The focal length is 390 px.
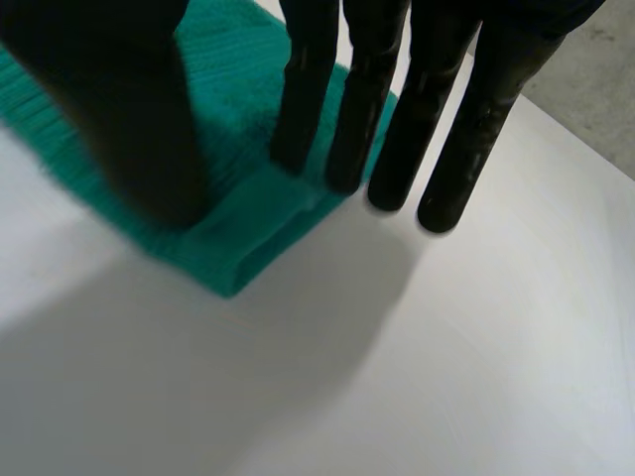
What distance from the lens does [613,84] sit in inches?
20.35

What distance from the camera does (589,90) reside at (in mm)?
532

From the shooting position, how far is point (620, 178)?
1.671ft

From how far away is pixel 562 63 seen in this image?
53.6 cm

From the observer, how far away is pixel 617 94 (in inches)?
20.43

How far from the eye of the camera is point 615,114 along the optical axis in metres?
0.529

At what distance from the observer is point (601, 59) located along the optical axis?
0.512 metres
